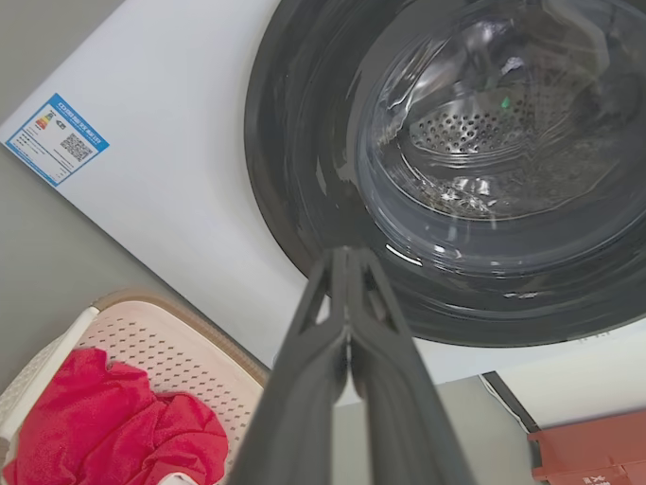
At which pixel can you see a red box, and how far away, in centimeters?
(619, 458), 162.5 centimeters

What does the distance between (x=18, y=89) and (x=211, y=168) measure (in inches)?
11.72

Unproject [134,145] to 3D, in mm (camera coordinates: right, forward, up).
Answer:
(-193, 482, 100)

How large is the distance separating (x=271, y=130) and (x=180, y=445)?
332 mm

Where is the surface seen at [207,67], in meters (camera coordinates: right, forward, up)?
(-0.104, 0.418, 0.157)

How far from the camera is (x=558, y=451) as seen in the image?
1.76 metres

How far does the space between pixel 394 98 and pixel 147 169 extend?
26.9 cm

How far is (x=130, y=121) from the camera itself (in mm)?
466

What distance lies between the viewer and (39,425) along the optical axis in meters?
0.44

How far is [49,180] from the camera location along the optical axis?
532mm

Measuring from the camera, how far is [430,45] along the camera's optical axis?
388 millimetres

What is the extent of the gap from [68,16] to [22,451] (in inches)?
23.76

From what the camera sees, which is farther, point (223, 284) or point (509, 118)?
point (223, 284)

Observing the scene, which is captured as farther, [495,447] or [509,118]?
[495,447]

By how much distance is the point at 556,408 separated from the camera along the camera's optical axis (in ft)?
5.74

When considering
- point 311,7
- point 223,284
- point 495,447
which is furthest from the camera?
point 495,447

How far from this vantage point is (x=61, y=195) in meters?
0.57

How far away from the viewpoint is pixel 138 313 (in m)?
0.46

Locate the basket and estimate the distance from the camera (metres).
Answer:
(148, 334), 0.487 metres
